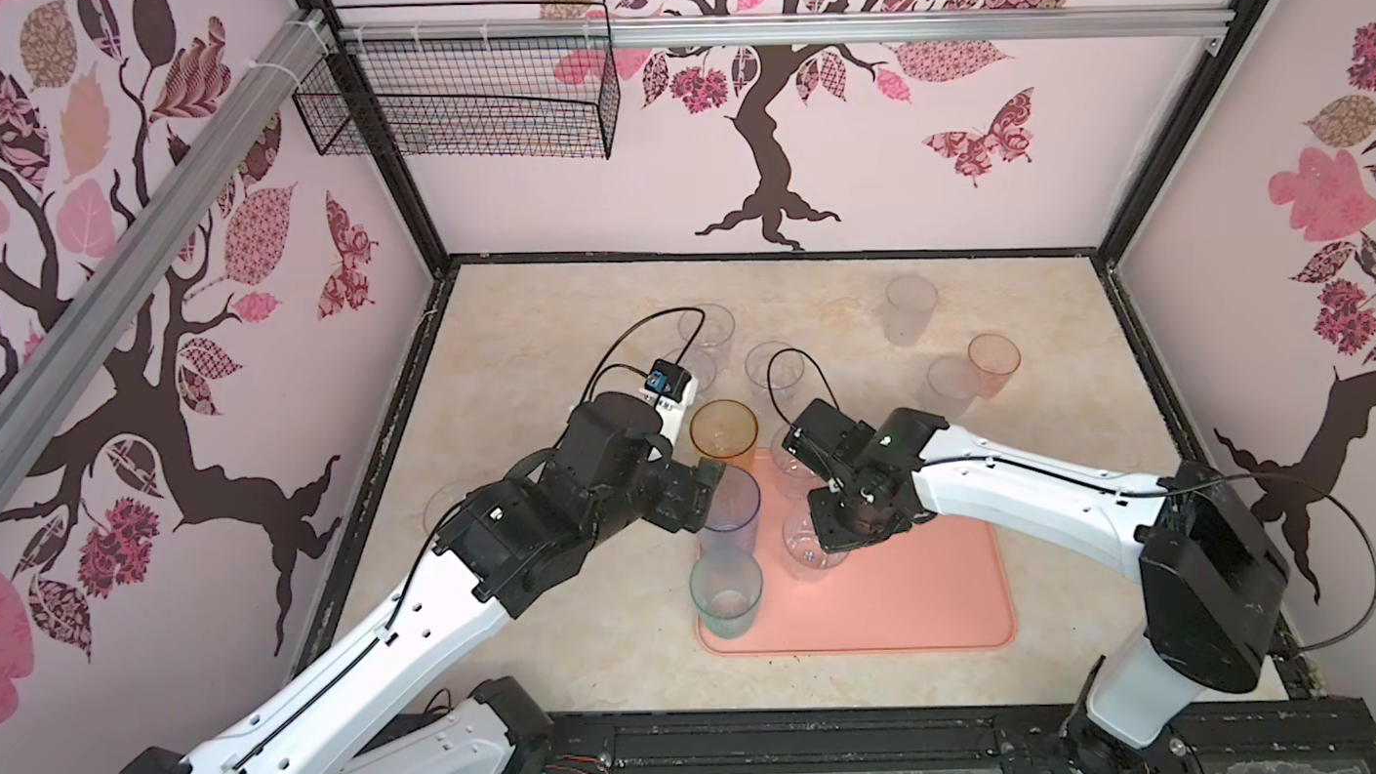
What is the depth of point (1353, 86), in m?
0.786
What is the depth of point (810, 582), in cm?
87.2
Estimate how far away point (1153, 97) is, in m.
1.084
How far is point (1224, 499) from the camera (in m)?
0.470
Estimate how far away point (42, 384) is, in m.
0.538
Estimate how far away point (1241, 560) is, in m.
0.486
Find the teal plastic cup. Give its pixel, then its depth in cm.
(725, 588), 85.7 cm
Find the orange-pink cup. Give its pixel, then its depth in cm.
(988, 352), 101.5 cm
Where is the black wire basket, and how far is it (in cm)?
(396, 81), 96.2 cm
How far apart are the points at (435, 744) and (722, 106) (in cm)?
85.3
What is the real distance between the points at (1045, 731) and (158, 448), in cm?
95.5
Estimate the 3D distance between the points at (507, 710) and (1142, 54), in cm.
115.5
